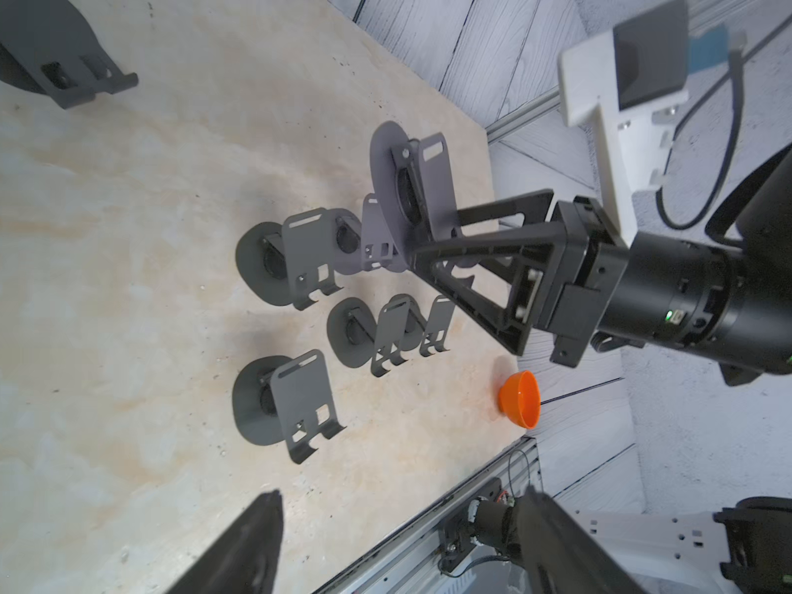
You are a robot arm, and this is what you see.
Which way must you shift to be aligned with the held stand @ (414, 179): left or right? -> Right
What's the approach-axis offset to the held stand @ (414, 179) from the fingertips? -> 12.9 cm
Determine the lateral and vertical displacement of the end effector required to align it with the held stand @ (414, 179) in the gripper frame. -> Right: 1.1 cm / up: 6.8 cm
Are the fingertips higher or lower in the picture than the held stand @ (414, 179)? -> Lower
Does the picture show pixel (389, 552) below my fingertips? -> Yes
